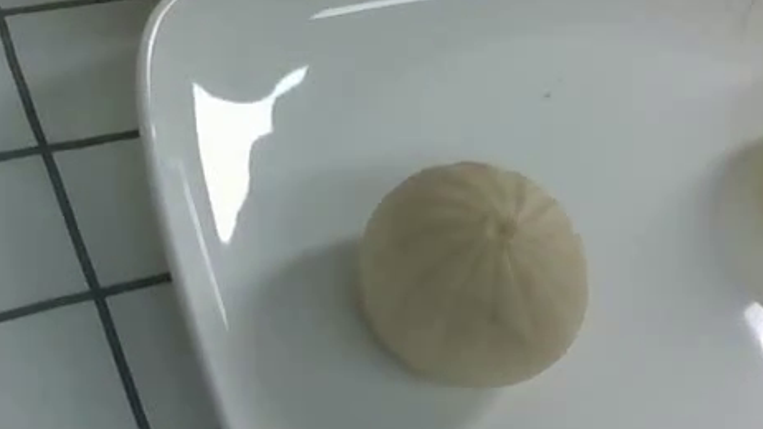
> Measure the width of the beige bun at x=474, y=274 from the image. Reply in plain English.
5.0cm
